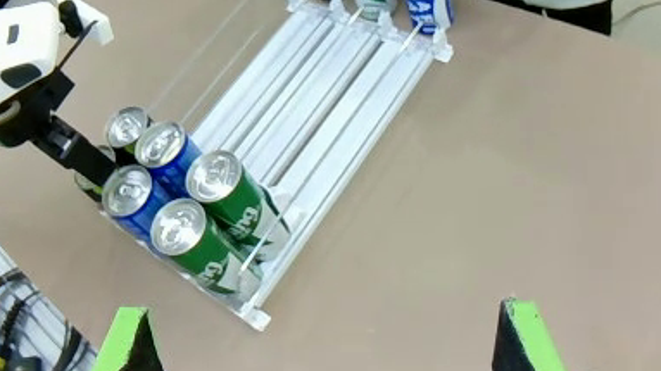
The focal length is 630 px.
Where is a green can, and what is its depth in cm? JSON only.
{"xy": [220, 182], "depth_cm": 52.0}
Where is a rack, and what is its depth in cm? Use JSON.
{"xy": [299, 85], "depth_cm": 74.2}
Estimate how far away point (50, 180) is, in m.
0.777
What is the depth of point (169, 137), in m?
0.565
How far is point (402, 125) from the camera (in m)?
0.677
